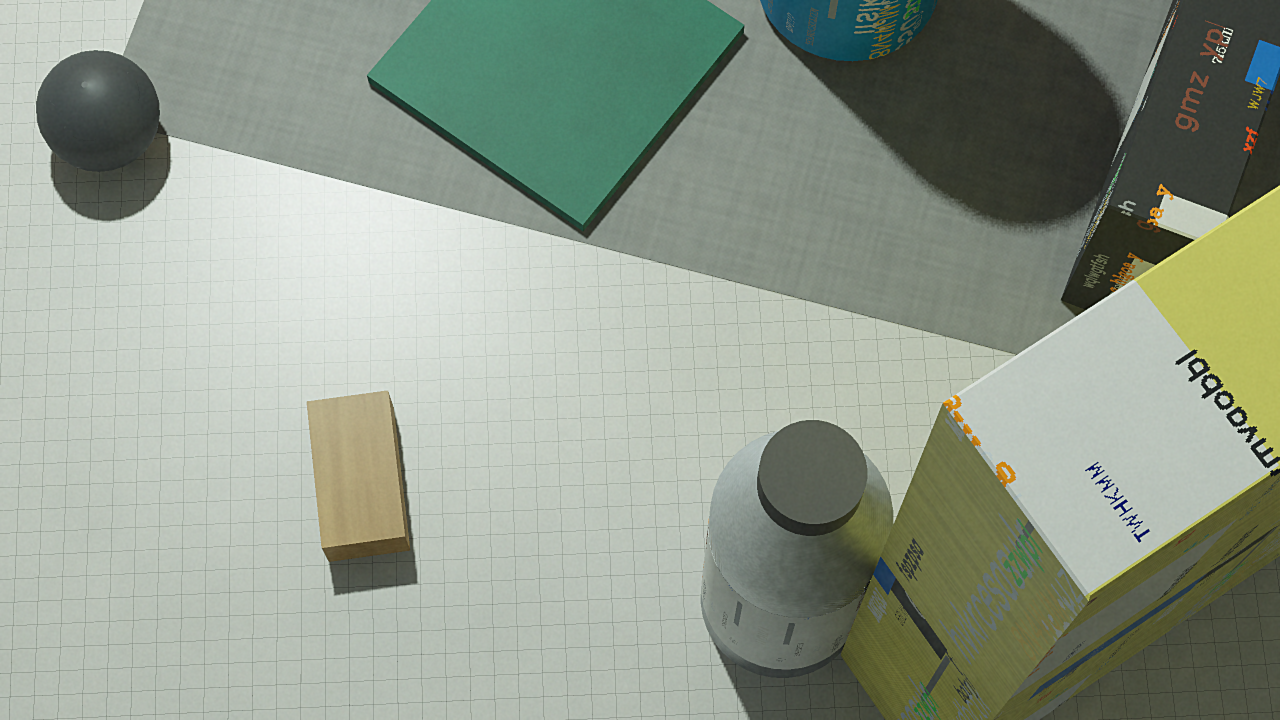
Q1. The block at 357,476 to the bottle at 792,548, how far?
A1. 186 millimetres.

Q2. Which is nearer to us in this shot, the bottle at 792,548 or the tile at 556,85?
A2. The bottle.

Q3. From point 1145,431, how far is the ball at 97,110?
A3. 426 millimetres.

